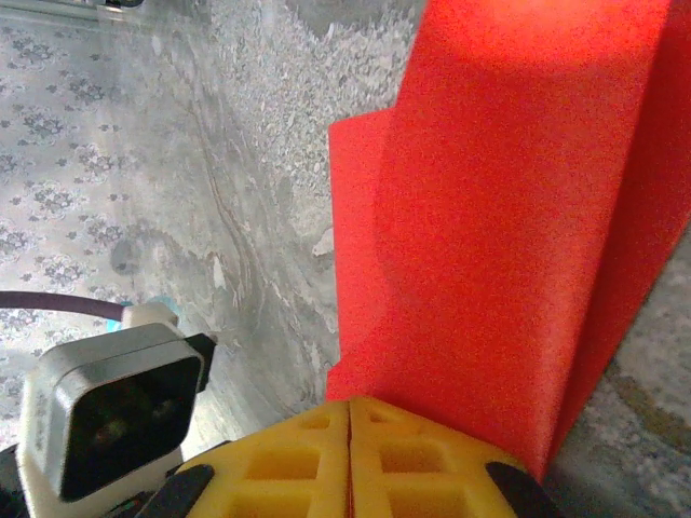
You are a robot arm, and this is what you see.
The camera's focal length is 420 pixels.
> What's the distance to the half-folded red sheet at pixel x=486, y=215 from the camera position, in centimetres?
6.5 cm
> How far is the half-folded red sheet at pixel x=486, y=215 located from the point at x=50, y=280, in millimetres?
742 mm
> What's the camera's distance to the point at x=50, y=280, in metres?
0.635 m
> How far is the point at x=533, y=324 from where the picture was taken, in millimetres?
60 mm
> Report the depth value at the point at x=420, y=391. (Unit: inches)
3.2 in
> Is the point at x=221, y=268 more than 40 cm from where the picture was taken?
no
